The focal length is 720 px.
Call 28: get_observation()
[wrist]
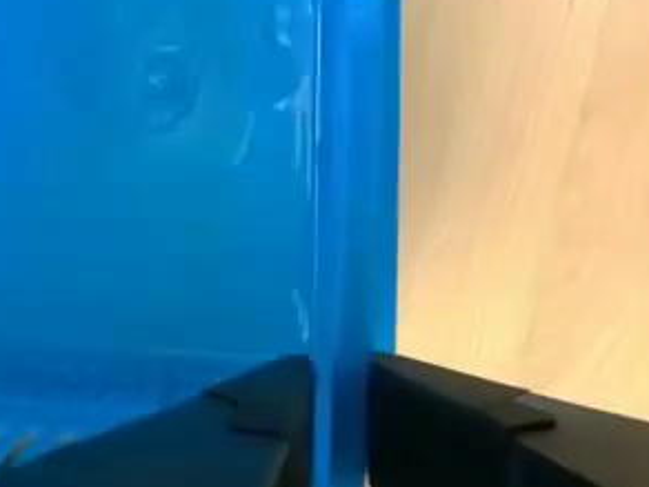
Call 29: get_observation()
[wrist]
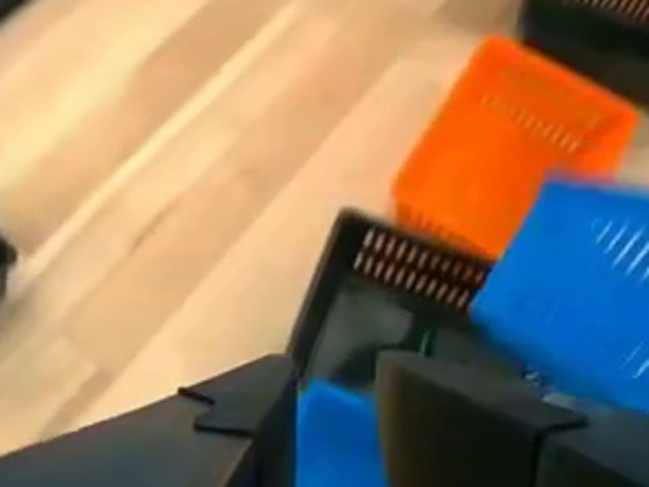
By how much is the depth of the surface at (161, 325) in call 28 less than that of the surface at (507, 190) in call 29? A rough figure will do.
13 inches
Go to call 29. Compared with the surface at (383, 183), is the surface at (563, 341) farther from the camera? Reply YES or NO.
NO
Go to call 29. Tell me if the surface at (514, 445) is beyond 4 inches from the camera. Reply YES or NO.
NO
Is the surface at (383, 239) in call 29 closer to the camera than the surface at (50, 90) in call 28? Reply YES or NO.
NO
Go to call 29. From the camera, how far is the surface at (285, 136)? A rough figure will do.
21 inches
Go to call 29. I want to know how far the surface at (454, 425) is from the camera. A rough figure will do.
3 inches
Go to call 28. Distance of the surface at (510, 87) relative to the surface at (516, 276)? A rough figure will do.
2 inches
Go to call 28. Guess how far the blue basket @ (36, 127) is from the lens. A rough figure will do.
7 inches
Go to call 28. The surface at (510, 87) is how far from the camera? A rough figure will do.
8 inches
